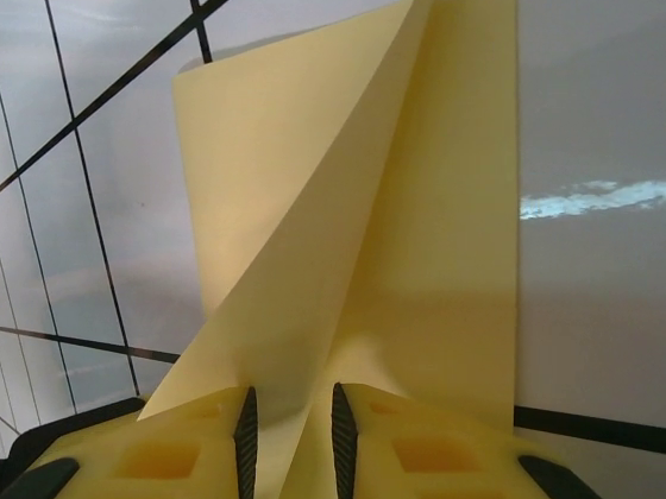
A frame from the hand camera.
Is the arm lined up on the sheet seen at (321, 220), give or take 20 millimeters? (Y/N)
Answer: N
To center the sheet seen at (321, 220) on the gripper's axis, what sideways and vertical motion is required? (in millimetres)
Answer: right: 5 millimeters / up: 33 millimeters
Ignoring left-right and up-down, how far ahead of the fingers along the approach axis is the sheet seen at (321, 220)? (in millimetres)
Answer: ~19 millimeters
